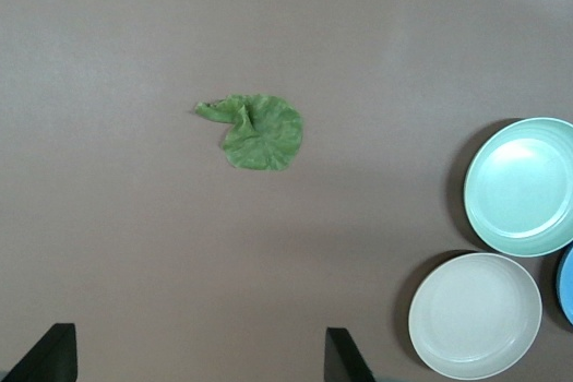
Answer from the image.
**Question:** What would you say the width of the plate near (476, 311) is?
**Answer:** It measures about 0.196 m.

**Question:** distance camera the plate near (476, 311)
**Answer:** About 0.629 m from the camera.

